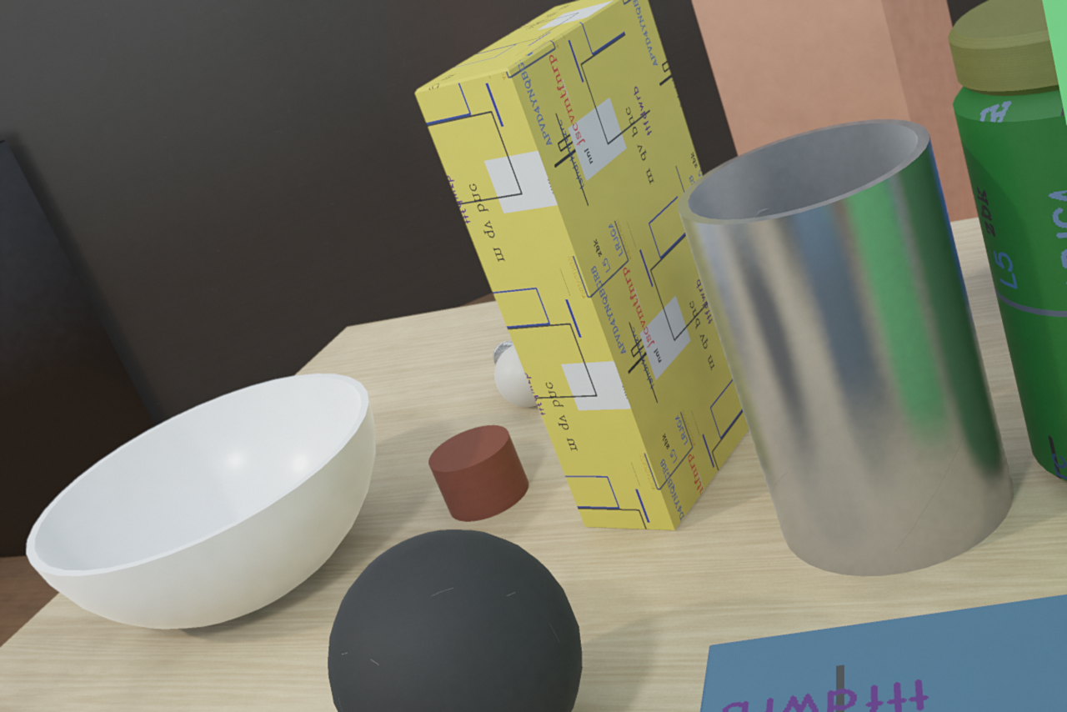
Tell me if the mug at (x=853, y=345) is nearer to the camera than 20 inches. yes
Need the farther of the cylinder at (x=478, y=473) and the bowl at (x=208, y=493) from the camera. the bowl
the depth at the box at (x=593, y=253)? 15.2 inches
Camera distance of pixel (x=670, y=508)? 16.3 inches
